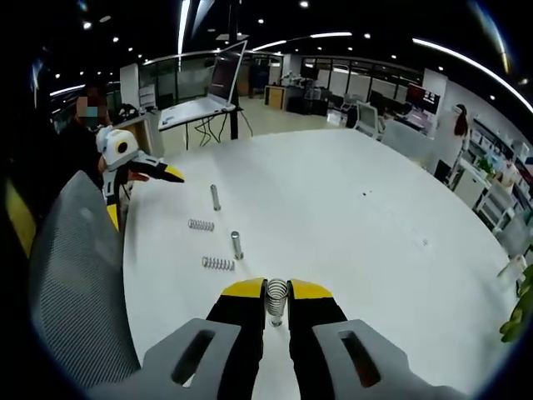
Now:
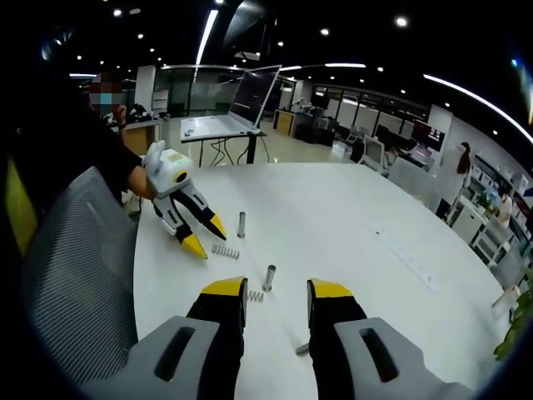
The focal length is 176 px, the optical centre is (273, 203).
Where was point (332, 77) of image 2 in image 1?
[320, 48]
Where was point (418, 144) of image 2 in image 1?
[414, 108]
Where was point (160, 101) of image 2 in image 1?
[147, 96]
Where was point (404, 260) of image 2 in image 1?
[396, 223]
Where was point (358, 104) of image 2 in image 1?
[349, 72]
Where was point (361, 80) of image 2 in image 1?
[350, 48]
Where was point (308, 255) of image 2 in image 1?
[286, 221]
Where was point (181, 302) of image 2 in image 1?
[162, 278]
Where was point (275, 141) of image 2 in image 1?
[266, 116]
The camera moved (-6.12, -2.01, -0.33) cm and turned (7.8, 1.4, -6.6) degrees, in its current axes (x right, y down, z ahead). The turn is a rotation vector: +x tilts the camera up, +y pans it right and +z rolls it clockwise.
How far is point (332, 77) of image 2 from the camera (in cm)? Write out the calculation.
Match in image 1: (320, 48)
Lens distortion: too large to triangulate
Depth ~ 490.2 cm
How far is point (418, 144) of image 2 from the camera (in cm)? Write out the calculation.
Match in image 1: (414, 108)
Lens distortion: too large to triangulate
Depth ~ 229.3 cm
